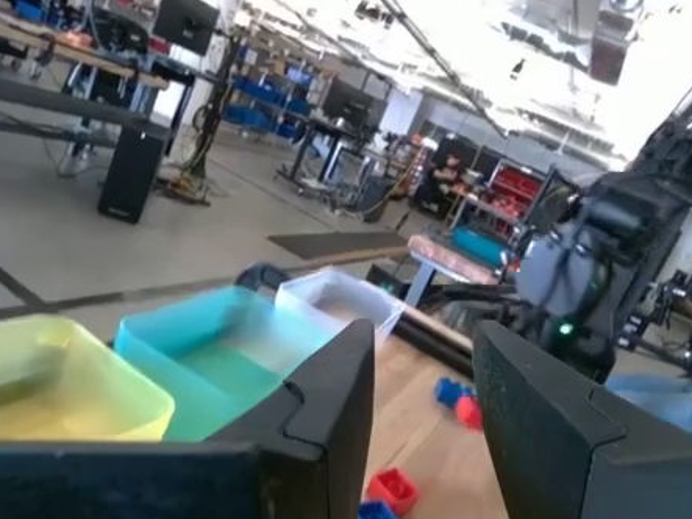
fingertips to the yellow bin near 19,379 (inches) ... 14.0
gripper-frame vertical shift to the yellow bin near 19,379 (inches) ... down by 5.5
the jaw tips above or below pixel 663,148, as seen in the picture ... below
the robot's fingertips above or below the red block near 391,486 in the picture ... above
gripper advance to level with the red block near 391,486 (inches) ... 8.8
